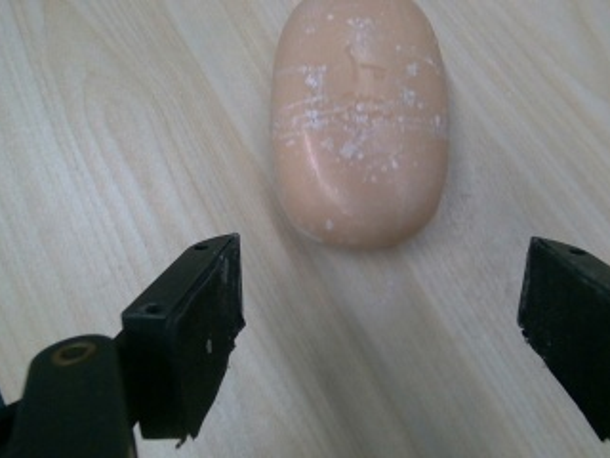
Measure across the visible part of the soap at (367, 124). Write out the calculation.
Physical size ~ 5.6 cm
Edges: (271, 124), (447, 124)
Size in the image = 447 - 271 = 176 px
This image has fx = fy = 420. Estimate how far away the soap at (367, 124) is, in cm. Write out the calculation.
Depth = focal length * physical size / size in the image = 420 * 5.6 / 176 = 13.4 cm
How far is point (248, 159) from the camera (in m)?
0.150
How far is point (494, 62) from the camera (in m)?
0.159
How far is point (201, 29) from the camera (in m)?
0.158
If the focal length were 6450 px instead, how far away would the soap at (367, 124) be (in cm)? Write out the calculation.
Depth = focal length * physical size / size in the image = 6450 * 5.6 / 176 = 205.2 cm
